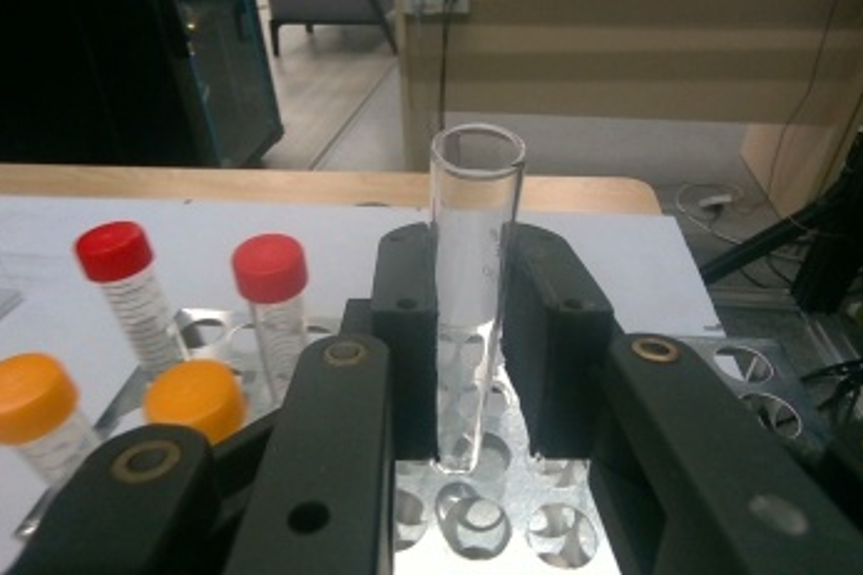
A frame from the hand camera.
### If a banner gradually covered the image from the bottom up, which of the orange cap at (21,397) or the red cap at (267,257) would be hidden first?
the orange cap

### Would it be a mistake to describe the orange cap at (21,397) as being to the left of the red cap at (267,257) in this photo?
no

### To keep a napkin apart from the orange cap at (21,397), which side of the photo, right or left, should it be placed on?
right

### In image coordinates where y increases downward, which object has the bigger y value: the red cap at (267,257) or the orange cap at (21,397)?
the orange cap

